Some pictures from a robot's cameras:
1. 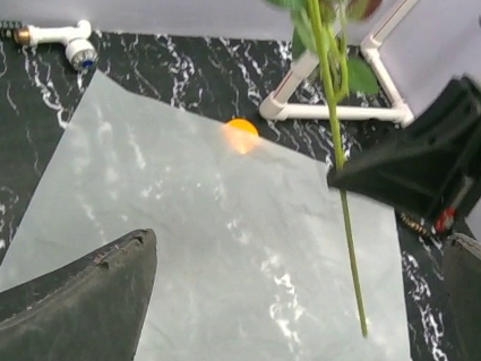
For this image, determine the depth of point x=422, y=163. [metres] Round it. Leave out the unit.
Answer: 0.34
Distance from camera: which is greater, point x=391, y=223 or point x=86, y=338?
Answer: point x=391, y=223
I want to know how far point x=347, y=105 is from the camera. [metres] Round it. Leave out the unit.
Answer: 0.99
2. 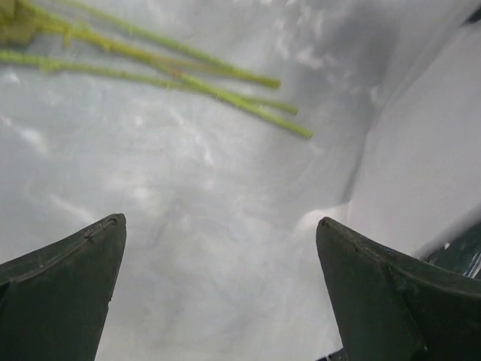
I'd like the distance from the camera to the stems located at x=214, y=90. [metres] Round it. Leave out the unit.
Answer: 0.29
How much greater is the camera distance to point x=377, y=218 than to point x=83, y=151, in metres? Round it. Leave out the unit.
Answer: 0.06
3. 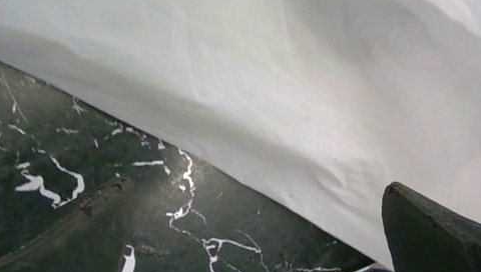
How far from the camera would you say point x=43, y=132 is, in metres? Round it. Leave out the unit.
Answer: 0.24
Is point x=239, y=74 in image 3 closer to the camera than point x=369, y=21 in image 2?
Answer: yes
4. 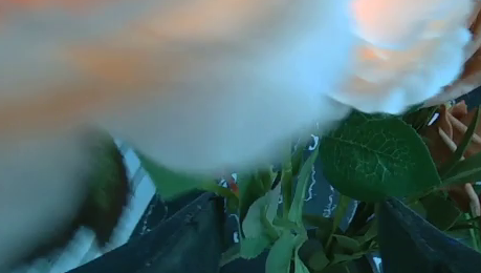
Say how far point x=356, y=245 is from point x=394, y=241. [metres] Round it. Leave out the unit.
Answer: 0.14
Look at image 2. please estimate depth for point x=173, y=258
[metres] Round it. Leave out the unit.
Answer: 0.29
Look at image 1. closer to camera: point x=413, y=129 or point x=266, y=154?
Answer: point x=413, y=129
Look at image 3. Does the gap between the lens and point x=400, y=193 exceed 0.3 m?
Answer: no
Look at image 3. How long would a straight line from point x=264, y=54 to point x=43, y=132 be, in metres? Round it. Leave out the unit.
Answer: 0.12
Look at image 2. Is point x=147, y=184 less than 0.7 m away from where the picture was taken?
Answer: yes
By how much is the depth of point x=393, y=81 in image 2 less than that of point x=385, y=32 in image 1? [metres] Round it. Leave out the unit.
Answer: 0.75
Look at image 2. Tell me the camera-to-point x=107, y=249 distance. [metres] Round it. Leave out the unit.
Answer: 0.12
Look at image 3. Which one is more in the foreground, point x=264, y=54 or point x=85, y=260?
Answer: point x=85, y=260
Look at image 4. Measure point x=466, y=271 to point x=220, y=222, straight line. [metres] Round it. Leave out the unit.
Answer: 0.09
